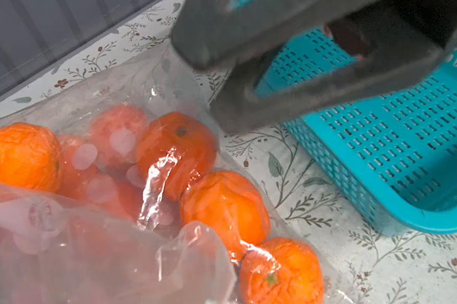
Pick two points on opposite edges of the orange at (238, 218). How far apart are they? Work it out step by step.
Physical size ≈ 6.9 cm
Opposite edges: (193, 185), (264, 238)
Size in the image = √((264 − 193)² + (238 − 185)²) = 89 px
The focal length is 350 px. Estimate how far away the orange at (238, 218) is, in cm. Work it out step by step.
Distance from the camera = focal length × physical size / size in the image = 350 × 6.9 / 89 = 27.1 cm
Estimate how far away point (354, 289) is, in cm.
29.2
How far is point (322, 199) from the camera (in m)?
0.342
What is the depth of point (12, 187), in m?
0.261
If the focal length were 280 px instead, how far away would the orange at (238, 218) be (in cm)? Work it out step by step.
Distance from the camera = focal length × physical size / size in the image = 280 × 6.9 / 89 = 21.7 cm
